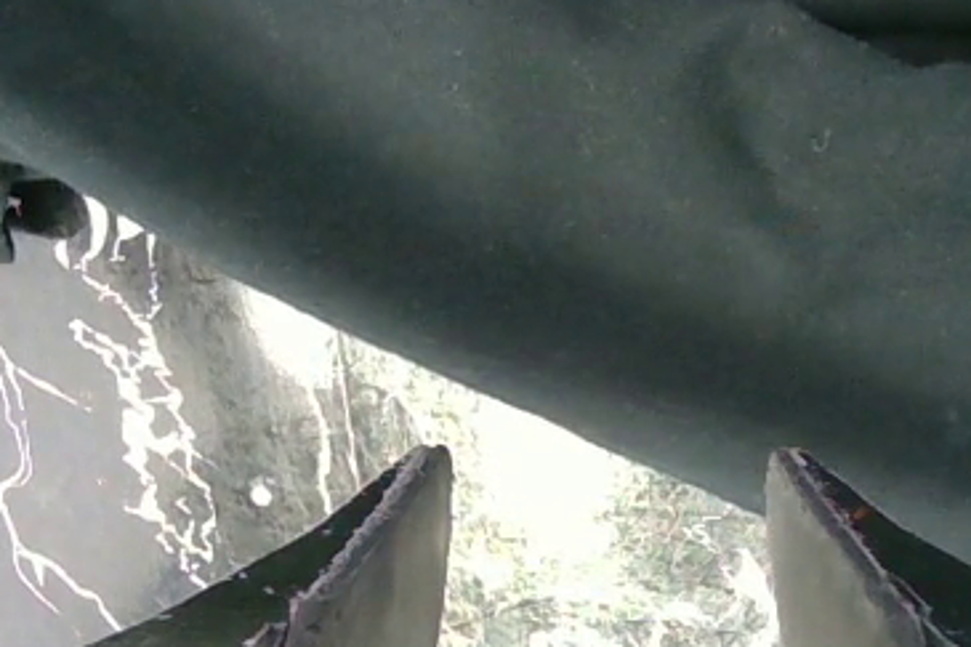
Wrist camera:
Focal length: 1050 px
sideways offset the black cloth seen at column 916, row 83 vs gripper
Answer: 5.4 centimeters to the right.
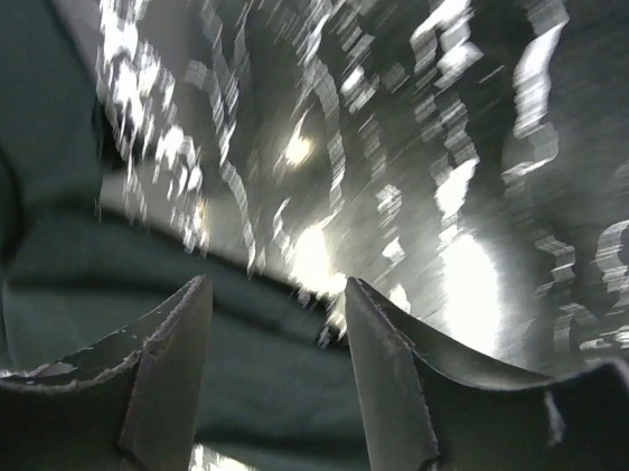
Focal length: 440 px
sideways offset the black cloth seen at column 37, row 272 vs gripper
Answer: 18.9 centimeters to the left.
